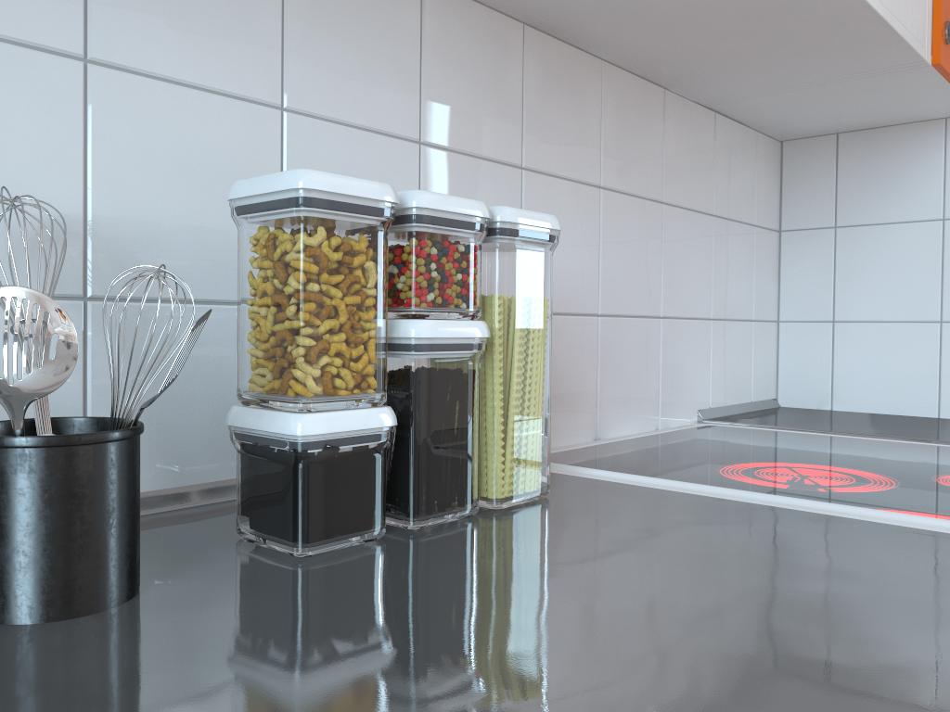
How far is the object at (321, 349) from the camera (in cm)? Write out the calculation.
Edges: (313, 170), (311, 555)
True span ≈ 31.8 cm
Span in the image = √((313 − 311)² + (555 − 170)²) = 385 px
Focal length ≈ 820 px
Depth = focal length × true span ÷ span in the image = 820 × 31.8 ÷ 385 = 67.7 cm
